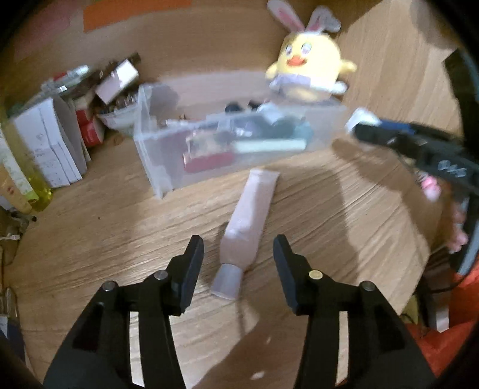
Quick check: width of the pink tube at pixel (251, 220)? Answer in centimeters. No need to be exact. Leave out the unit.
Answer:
3
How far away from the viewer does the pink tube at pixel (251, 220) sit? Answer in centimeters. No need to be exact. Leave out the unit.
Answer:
17
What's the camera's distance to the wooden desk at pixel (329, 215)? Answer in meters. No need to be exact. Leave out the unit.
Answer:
0.18
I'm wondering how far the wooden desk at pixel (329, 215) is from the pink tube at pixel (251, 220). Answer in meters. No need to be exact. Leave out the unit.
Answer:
0.09
